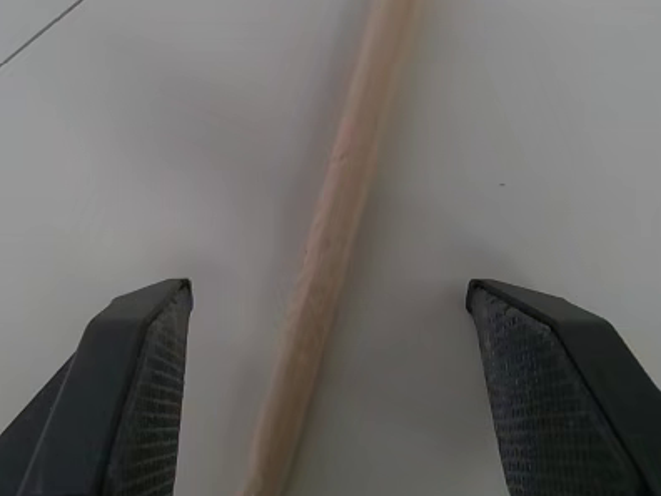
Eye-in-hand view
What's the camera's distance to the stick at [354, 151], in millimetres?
It's 112 millimetres away.

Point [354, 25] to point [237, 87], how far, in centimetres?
2.3 centimetres

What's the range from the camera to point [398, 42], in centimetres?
Maybe 11.8 centimetres.

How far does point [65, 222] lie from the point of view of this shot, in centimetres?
Somewhere near 11.5 centimetres.

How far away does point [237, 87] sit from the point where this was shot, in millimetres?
That's 118 millimetres.

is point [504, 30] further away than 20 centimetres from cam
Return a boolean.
False

